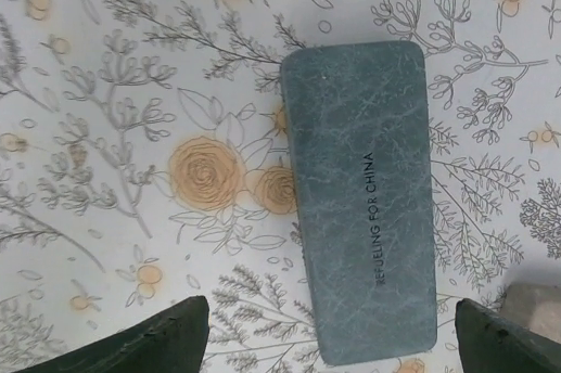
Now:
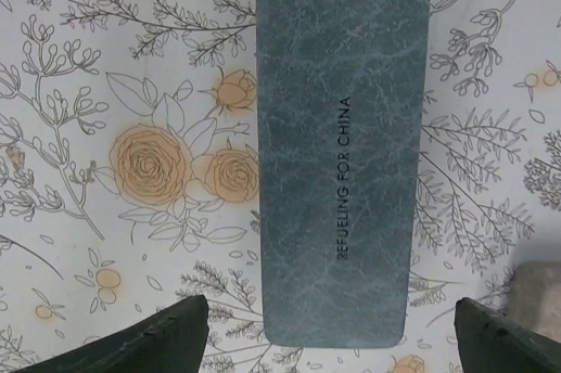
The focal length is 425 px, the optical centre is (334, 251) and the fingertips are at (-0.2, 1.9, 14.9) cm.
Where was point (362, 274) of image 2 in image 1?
[399, 294]
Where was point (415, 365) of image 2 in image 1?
[416, 367]
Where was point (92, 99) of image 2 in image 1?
[161, 109]
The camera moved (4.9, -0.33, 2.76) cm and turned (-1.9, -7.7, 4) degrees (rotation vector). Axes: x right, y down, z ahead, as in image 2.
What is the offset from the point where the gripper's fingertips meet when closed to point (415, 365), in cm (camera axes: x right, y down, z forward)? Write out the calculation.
In image 1: (416, 367)
Lens distortion: small
Corrected for the turn = (416, 367) rotated by (1.9, 7.7, -4) degrees = (484, 348)
Disparity in x = 484 - 415 = 69 px
Pixels from centre = 484 - 334 = 150 px
Depth = (focal length * move right - pixels from centre * move ahead) / disparity = (425 * 4.9 - 150 * 2.76) / 69 = (2082.5 - 414) / 69 = 1668.5 / 69 = 24.2 cm
Right of the camera = (x - centre x) * depth / focal length = (415 - 334) * 24.2 / 425 = 4.6 cm
Down from the camera = (y - centre y) * depth / focal length = (365 - 251) * 24.2 / 425 = 6.5 cm
From the fingertips = (right, down, depth) - fingertips = (4.6, 6.5, 24.2) - (-0.2, 1.9, 14.9) = (4.8, 4.6, 9.3) cm
Between the fingers? no
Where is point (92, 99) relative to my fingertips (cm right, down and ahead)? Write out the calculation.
In image 1: (161, 109)
Lens distortion: small
Corrected for the turn = (161, 109) rotated by (1.9, 7.7, -4) degrees = (214, 110)
Disparity in x = 214 - 92 = 122 px
Pixels from centre = 214 - 334 = -120 px
Depth = (focal length * move right - pixels from centre * move ahead) / disparity = (425 * 4.9 - (-120) * 2.76) / 122 = (2082.5 - (-331.2)) / 122 = 2413.7 / 122 = 19.8 cm
Right of the camera ~ -11.4 cm
Down from the camera ~ -7.2 cm
From the fingertips = (right, down, depth) - fingertips = (-11.4, -7.2, 19.8) - (-0.2, 1.9, 14.9) = (-11.2, -9.1, 4.9) cm
Between the fingers? no
